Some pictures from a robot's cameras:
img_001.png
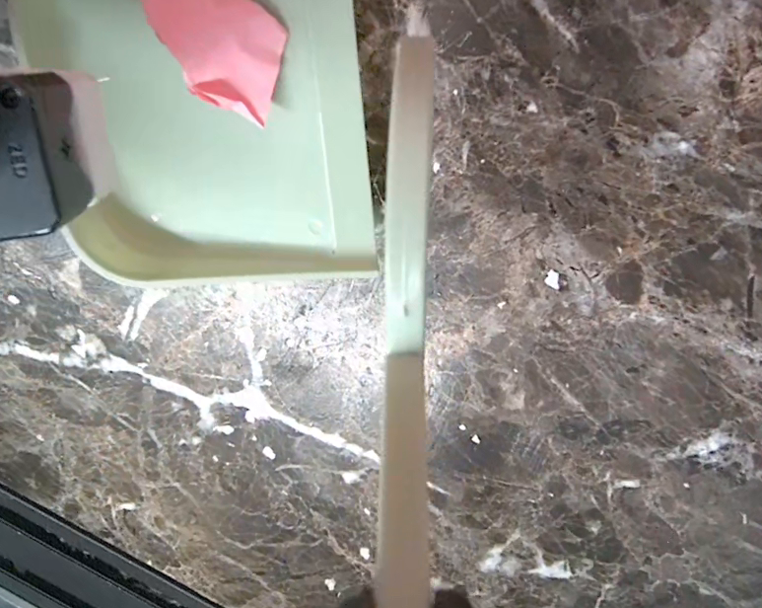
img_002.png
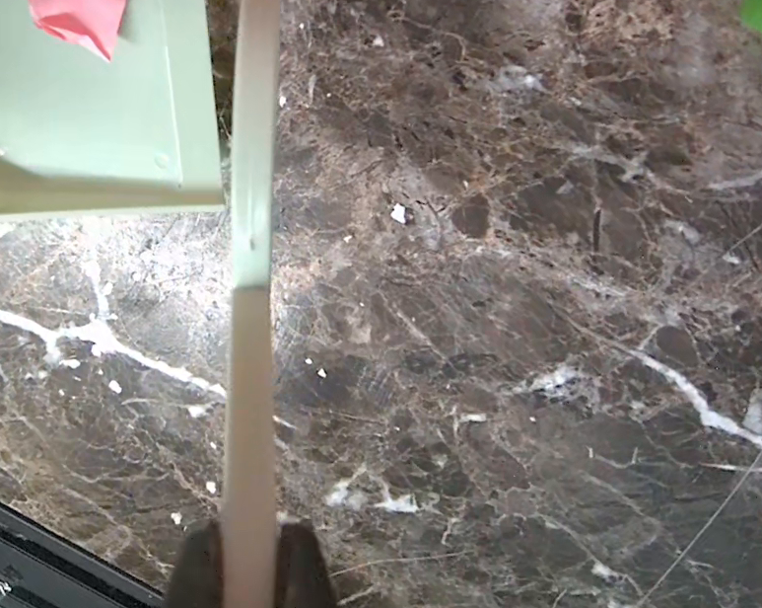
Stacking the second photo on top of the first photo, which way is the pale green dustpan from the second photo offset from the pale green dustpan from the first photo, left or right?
Left.

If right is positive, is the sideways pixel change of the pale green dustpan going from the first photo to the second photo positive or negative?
Negative.

